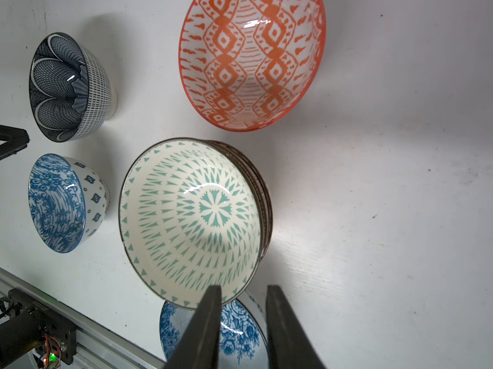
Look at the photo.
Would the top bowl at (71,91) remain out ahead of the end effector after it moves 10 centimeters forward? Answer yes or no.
Yes.
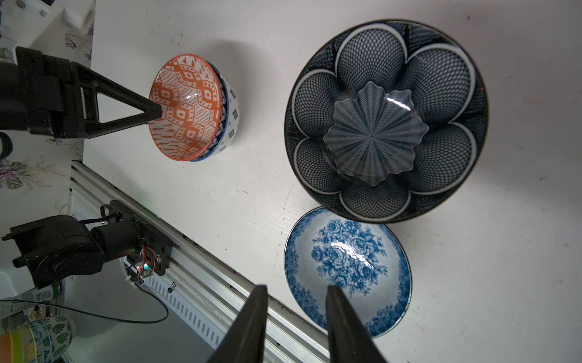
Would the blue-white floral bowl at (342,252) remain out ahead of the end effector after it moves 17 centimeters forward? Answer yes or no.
No.
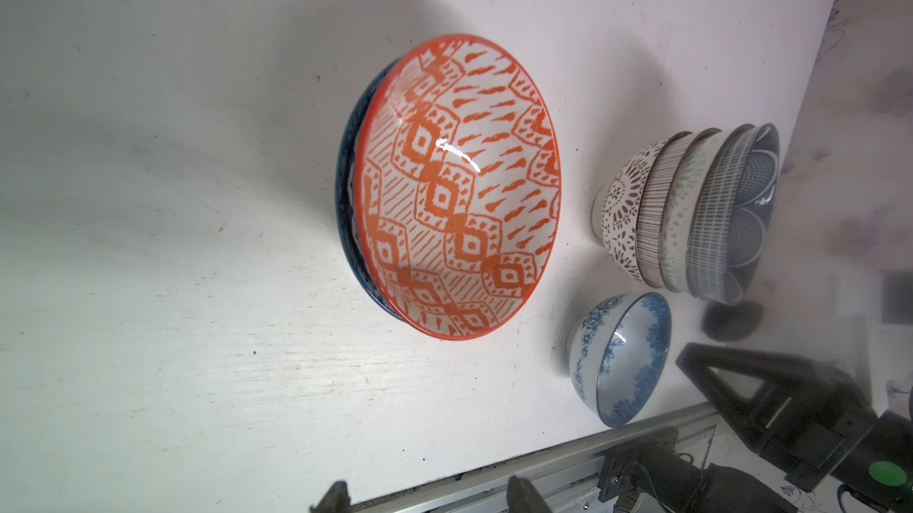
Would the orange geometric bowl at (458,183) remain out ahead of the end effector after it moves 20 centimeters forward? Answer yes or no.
No.
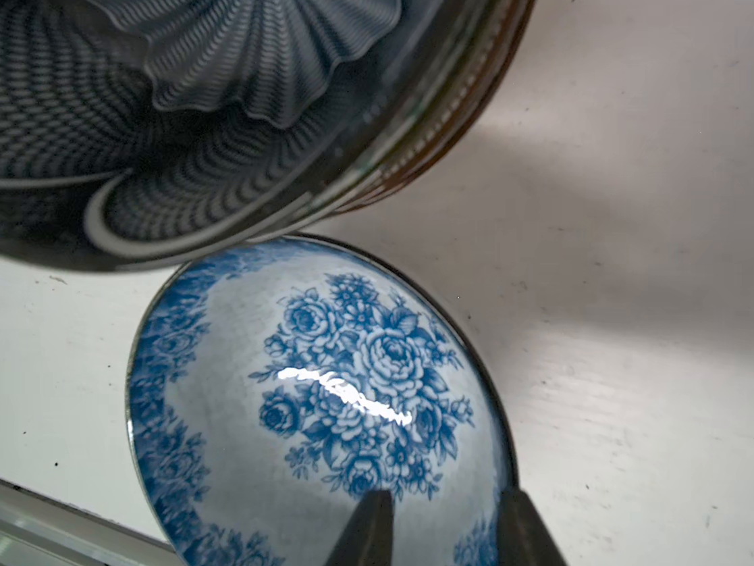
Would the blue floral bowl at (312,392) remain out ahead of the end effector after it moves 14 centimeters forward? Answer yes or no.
No.
